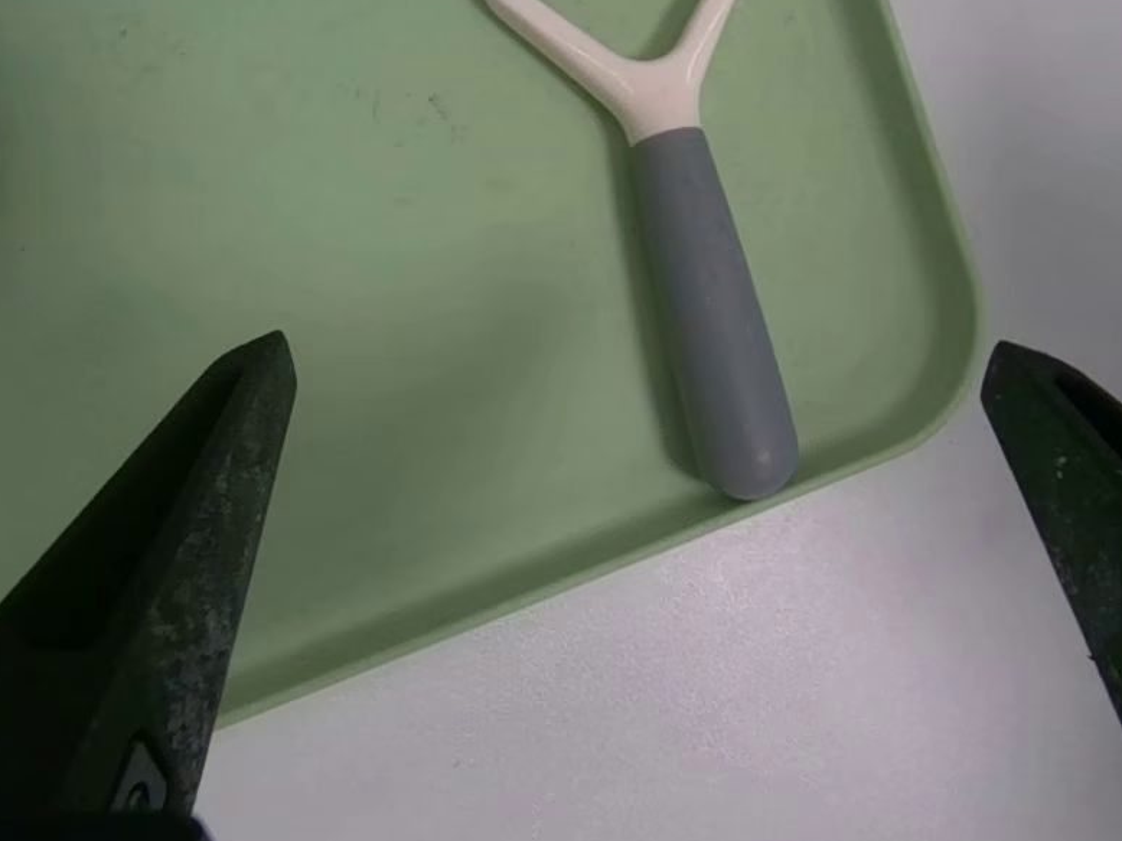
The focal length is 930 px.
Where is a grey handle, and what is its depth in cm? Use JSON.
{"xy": [736, 408], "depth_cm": 20.9}
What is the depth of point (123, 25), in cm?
20.6
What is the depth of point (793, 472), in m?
0.230
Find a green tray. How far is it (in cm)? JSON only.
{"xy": [274, 146], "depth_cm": 21.1}
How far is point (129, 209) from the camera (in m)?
0.206
